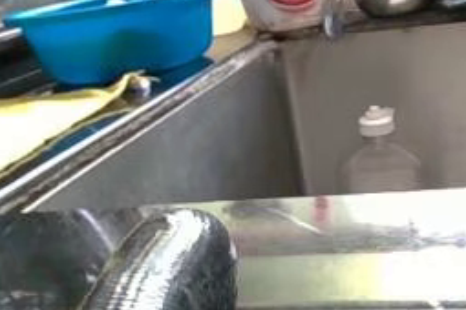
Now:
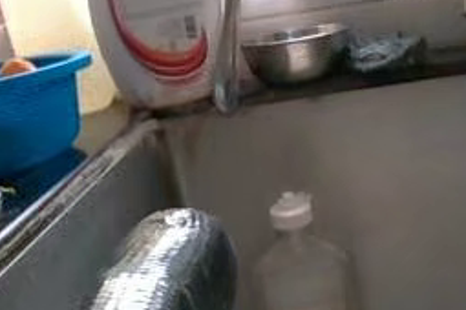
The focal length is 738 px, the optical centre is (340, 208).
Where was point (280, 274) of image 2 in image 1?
[365, 175]
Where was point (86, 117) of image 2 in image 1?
[222, 36]
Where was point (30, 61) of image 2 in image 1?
out of view
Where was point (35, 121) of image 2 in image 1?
[178, 32]
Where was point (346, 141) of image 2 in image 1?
[433, 68]
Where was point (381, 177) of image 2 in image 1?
[462, 102]
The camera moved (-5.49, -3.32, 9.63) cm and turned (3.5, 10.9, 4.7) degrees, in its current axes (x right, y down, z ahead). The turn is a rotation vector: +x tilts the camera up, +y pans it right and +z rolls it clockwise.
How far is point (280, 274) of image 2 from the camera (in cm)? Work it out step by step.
In image 1: (365, 175)
Lens distortion: small
Without the rotation = (365, 175) rotated by (-3.5, -10.9, -4.7) degrees = (223, 224)
Parallax in x = 223 - 280 = -57 px
Pixels from centre = 223 - 340 = -117 px
Depth = (focal length * move right - pixels from centre * move ahead) / parallax = (738 * (-5.49) - (-117) * 9.63) / (-57) = (-4051.62 - (-1126.71)) / (-57) = -2924.91 / (-57) = 51.3 cm
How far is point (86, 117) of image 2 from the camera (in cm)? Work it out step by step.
In image 1: (222, 36)
Lens distortion: small
Without the rotation = (222, 36) rotated by (-3.5, -10.9, -4.7) degrees = (61, 92)
Parallax in x = 61 - 86 = -25 px
Pixels from centre = 61 - 340 = -279 px
Depth = (focal length * move right - pixels from centre * move ahead) / parallax = (738 * (-5.49) - (-279) * 9.63) / (-25) = (-4051.62 - (-2686.77)) / (-25) = -1364.85 / (-25) = 54.6 cm
